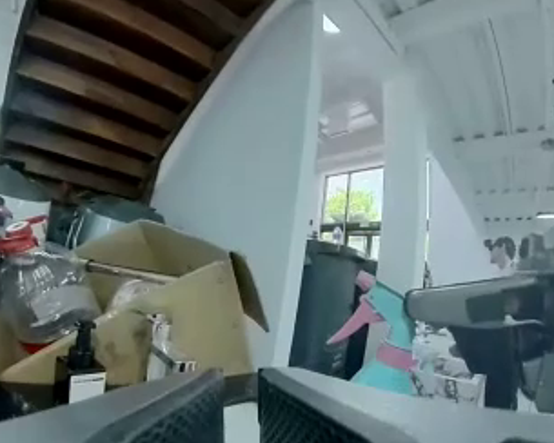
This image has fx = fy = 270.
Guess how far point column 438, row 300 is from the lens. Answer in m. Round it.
0.20 meters
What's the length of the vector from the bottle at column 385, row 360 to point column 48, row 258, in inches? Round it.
28 inches
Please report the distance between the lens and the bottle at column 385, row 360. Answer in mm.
224 millimeters
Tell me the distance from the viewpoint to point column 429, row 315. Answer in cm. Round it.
20 centimeters
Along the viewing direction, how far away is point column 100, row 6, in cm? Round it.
112 centimeters
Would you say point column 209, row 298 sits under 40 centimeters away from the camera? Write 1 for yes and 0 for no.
0
